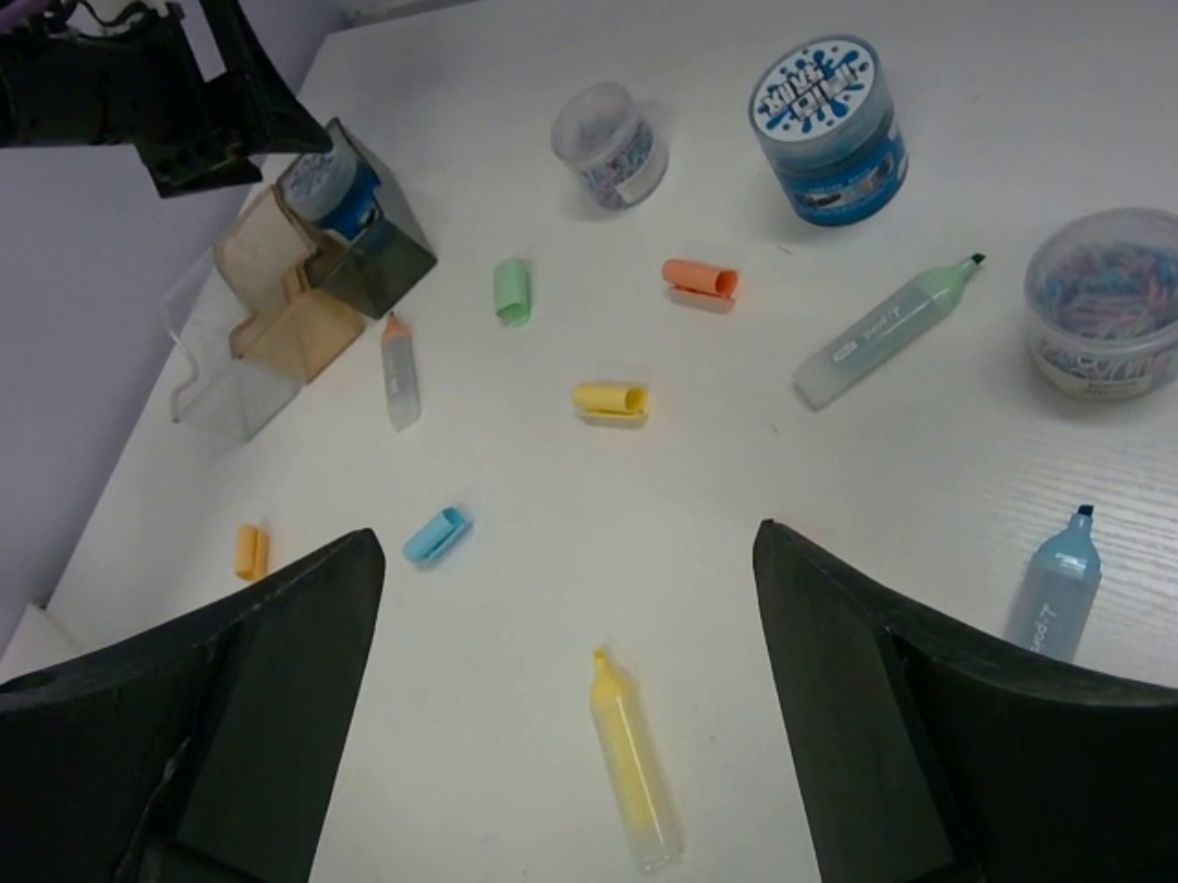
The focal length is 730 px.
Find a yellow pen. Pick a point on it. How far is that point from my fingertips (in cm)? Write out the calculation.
Where the fingertips would meet: at (567, 541), depth ≈ 14.9 cm
Yellow pen: at (634, 762), depth ≈ 34.9 cm
Ahead = object depth − fingertip depth = 34.9 − 14.9 = 20.0 cm
Right of the fingertips ≈ 2.5 cm
Down from the fingertips ≈ 13.3 cm
Total distance = √(ahead² + right² + down²) = √(20.0² + 2.5² + 13.3²) = 24.1 cm
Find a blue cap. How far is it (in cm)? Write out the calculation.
Position in the image: (437, 536)
Edge pixels: (412, 562), (462, 511)
Apparent span = √((462 − 412)² + (562 − 511)²) = 71 px
Actual span ≈ 4.5 cm
Distance from the camera = focal length × actual span / apparent span = 730 × 4.5 / 71 = 46.3 cm
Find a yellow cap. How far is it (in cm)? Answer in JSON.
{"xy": [610, 398], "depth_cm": 41.4}
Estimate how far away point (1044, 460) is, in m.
0.303
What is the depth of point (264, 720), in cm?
9.5
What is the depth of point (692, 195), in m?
0.453
